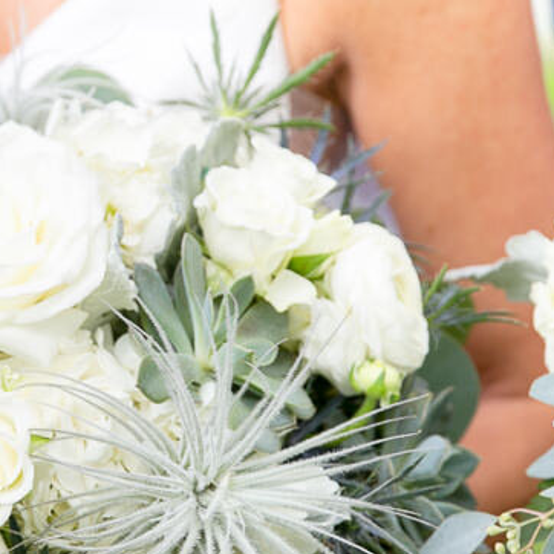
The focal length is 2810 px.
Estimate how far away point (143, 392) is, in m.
1.16
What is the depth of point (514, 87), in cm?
140.1
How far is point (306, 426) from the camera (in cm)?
120.0
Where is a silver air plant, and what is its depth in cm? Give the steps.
Pixel: (224, 496)
Edge pixels: (48, 462), (400, 510)
Size in the image = sqrt((400 - 48)^2 + (510 - 462)^2) = 355 px
Real size: about 14.4 cm
Depth = focal length * real size / size in the image = 2810 * 14.4 / 355 = 114.0 cm
